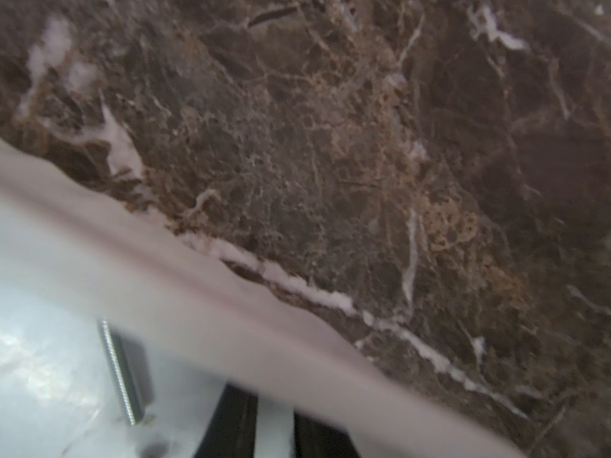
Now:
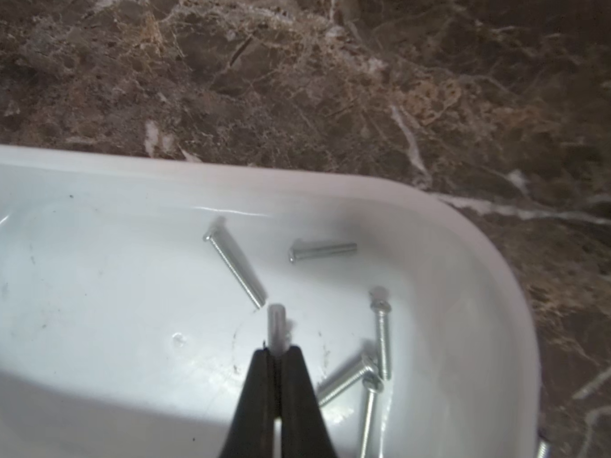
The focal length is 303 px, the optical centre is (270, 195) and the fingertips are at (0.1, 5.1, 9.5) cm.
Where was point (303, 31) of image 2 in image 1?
[363, 53]
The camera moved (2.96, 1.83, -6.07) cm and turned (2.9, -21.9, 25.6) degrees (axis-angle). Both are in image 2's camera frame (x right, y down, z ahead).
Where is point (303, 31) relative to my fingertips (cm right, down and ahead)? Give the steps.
Match in image 1: (363, 53)
Lens distortion: small
Without the rotation = (363, 53) rotated by (-2.9, 21.9, -25.6) degrees = (419, -8)
Disparity in x = 419 − 303 = 116 px
Pixels from centre = 419 − 270 = 149 px
Depth = (focal length × move right − pixels from centre × move ahead) ÷ disparity = (303 × 2.96 − 149 × (-6.07)) ÷ 116 = (896.88 − (-904.43)) ÷ 116 = 1801.31 ÷ 116 = 15.5 cm
Right of the camera ≈ 1.7 cm
Down from the camera ≈ -7.8 cm
Offset = (right, down, depth) − fingertips = (1.7, -7.8, 15.5) − (0.1, 5.1, 9.5) = (1.6, -12.9, 6.0) cm
Between the fingers? no
